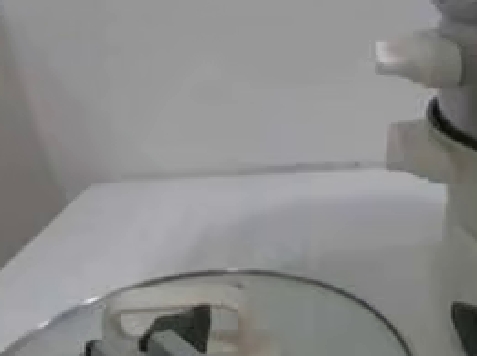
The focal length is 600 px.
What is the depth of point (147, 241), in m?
0.578
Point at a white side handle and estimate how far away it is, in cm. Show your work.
Pixel: (419, 57)
Edges: (377, 58), (461, 58)
Apparent size = 461 - 377 = 84 px
Physical size ≈ 4.5 cm
Depth = focal length · physical size / apparent size = 600 · 4.5 / 84 = 32.1 cm
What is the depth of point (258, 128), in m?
0.726
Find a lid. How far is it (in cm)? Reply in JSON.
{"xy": [289, 325], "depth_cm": 42.7}
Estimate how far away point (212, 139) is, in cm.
73.4
